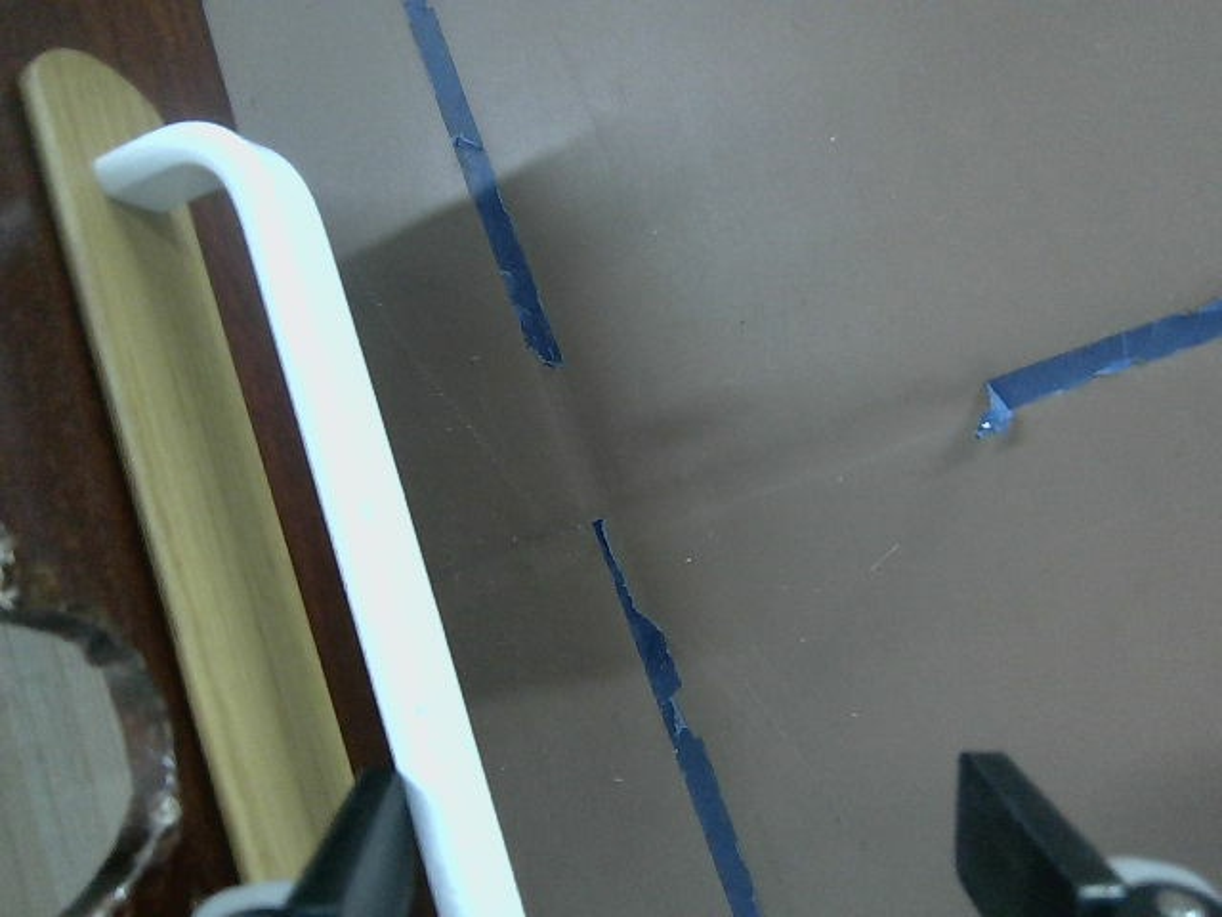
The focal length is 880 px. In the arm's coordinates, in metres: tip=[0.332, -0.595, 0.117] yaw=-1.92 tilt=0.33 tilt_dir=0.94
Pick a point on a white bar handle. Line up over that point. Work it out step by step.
White bar handle: at (176, 163)
Where the gripper would land: (776, 648)
Gap right in the picture ≈ -0.085 m
Gap up in the picture ≈ 0.114 m
Picture right, in the arm's axes = (cos(yaw), sin(yaw)) = (cos(-1.92), sin(-1.92)) = (-0.342, -0.940)
Picture up, in the arm's axes = (-sin(yaw), cos(yaw)) = (0.940, -0.342)
Move = gap right * picture right + gap up * picture up = -0.085 * (-0.342, -0.940) + 0.114 * (0.940, -0.342) = (0.136, 0.041) m
New position = tip + move = (0.332, -0.595) + (0.136, 0.041) = (0.468, -0.554) m
Length of the move = sqrt(0.136^2 + 0.041^2) = 0.142 m
Already lined up (within 0.02 m)? 0.142 >= 0.02, so no
